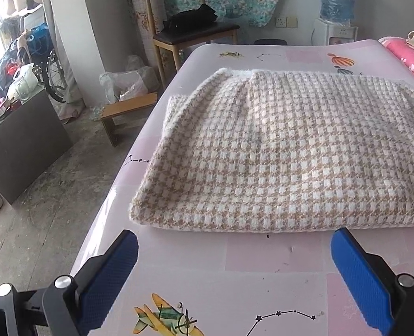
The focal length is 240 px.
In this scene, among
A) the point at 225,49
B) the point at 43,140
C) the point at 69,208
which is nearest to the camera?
the point at 225,49

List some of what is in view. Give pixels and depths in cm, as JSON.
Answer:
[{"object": "pink mat", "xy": [273, 308], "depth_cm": 18.5}]

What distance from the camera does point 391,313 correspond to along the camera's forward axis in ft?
0.16

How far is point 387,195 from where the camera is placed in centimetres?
19.0

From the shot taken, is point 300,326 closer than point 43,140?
Yes

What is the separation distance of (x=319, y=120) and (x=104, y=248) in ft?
0.97

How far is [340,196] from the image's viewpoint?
20.5 cm

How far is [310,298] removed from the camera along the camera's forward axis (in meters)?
0.18

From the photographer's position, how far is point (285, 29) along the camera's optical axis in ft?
5.21

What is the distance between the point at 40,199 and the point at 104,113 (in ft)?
1.84

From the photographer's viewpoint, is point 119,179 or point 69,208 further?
point 69,208

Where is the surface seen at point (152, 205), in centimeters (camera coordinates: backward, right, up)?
(-24.8, -5.8, -3.9)

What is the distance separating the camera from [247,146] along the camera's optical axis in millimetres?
272

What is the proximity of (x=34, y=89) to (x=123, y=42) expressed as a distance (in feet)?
2.39

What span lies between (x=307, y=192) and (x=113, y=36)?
5.418 feet

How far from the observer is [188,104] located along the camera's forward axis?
1.106ft

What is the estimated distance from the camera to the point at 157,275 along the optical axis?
0.742 feet

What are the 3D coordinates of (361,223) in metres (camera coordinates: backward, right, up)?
(-0.195, 0.147, -0.055)
